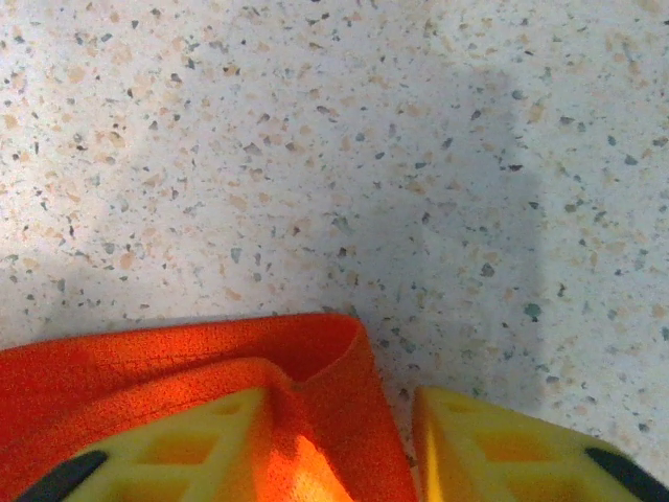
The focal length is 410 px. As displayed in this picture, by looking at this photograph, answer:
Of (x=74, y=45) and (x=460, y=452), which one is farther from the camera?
(x=74, y=45)

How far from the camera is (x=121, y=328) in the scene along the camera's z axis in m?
0.10

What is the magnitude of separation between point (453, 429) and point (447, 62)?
0.08m

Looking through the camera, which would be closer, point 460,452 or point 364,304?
point 460,452

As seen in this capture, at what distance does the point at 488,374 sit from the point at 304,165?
0.219 ft

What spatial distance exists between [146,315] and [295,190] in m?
0.05

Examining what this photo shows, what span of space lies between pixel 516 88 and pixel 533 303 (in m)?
0.05

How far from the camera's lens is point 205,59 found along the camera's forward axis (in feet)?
0.33

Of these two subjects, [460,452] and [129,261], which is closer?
[460,452]

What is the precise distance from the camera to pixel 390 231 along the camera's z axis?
98 millimetres

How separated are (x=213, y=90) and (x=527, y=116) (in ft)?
0.25

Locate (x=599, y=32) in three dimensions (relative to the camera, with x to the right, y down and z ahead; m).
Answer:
(0.062, -0.052, 0.095)

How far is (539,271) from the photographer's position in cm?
9.6

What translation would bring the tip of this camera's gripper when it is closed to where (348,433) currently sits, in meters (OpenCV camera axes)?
(0.001, 0.001, -0.010)

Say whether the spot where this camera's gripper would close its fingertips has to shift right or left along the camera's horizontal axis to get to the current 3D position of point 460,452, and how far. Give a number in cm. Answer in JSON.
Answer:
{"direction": "right", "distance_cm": 1.8}

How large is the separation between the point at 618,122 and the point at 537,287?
43mm

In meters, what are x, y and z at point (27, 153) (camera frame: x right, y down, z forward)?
(-0.079, -0.026, 0.103)

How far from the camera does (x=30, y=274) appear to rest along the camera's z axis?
4.09 inches

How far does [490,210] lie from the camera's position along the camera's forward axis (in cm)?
9.7

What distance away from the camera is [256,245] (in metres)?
0.10

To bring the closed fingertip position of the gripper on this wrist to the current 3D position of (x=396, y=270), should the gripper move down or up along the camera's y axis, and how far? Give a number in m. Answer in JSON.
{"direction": "up", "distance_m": 0.031}

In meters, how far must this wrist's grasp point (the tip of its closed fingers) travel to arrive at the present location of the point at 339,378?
0.01

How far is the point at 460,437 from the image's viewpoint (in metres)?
0.07

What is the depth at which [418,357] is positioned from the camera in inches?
3.87

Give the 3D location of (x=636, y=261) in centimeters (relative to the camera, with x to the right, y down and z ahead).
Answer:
(7.0, 0.2, 9.5)
